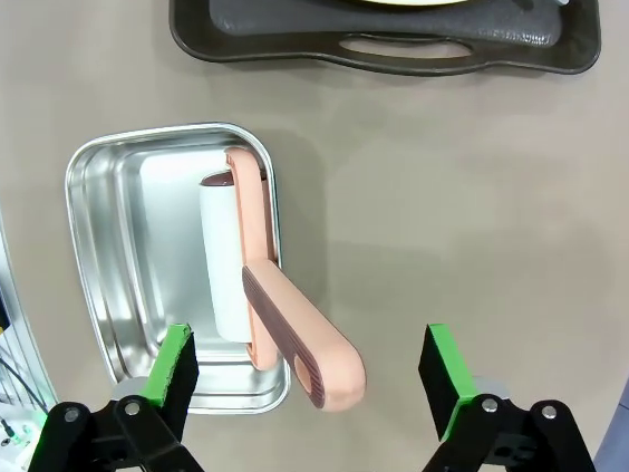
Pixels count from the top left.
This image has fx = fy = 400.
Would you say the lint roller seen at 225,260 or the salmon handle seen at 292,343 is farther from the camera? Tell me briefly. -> The lint roller.
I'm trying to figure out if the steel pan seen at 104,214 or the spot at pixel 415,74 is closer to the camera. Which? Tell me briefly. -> The spot at pixel 415,74 is the nearer one.
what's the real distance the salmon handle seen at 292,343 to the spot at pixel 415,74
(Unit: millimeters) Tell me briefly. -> ~158 millimetres
